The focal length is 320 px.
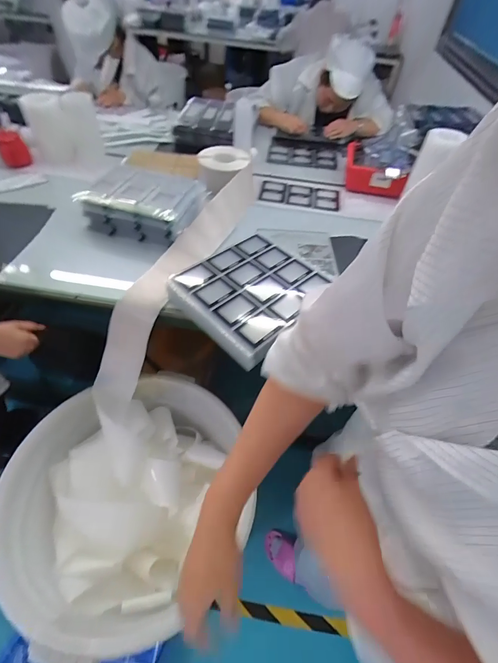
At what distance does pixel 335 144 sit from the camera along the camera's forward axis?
1302 millimetres

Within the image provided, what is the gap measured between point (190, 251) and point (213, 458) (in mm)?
571

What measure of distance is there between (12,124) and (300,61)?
1.09 m

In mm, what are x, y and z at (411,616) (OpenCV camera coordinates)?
(128, 225, 256)

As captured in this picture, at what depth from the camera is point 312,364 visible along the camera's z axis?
1.089 feet

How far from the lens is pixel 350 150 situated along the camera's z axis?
110.2cm

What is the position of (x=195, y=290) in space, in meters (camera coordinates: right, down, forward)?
(-0.116, -0.089, 0.707)

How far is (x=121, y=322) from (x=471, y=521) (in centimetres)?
71.4

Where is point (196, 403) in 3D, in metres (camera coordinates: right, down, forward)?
(-0.135, 0.187, 0.841)

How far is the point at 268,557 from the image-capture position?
1073 mm

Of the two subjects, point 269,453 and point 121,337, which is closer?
point 269,453

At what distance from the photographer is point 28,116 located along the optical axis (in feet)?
3.70

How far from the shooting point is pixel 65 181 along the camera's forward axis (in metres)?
1.10

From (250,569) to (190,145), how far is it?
5.214 feet

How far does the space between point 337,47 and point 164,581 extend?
62.67 inches

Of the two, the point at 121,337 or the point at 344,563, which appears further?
the point at 121,337

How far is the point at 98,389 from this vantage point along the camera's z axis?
0.75 m

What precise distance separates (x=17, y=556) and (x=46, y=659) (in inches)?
7.83

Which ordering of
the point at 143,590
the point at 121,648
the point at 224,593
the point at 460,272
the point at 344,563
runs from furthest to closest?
the point at 143,590 → the point at 121,648 → the point at 224,593 → the point at 344,563 → the point at 460,272

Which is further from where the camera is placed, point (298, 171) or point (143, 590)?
point (298, 171)

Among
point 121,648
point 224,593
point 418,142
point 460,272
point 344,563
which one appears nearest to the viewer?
point 460,272

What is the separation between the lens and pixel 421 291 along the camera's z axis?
0.19 metres

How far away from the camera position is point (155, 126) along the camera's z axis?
58.81 inches
